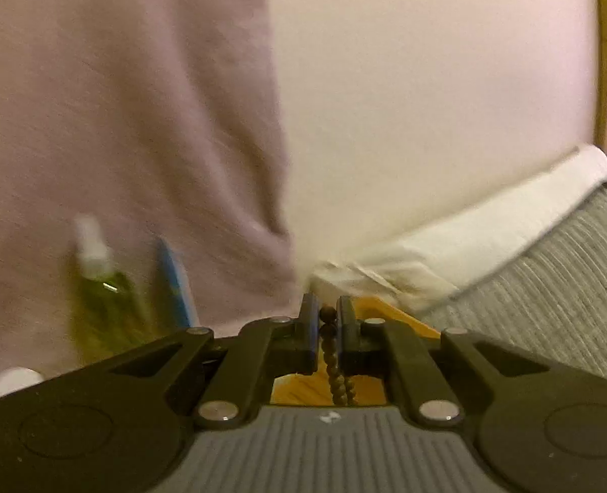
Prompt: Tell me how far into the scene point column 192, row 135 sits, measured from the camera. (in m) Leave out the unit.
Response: 0.302

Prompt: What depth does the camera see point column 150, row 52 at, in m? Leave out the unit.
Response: 0.255

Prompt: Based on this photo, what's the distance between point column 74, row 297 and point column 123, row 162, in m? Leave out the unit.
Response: 0.126

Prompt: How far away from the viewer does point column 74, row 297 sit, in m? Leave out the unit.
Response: 0.284

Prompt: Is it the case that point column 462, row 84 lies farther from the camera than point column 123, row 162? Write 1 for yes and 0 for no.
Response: 1

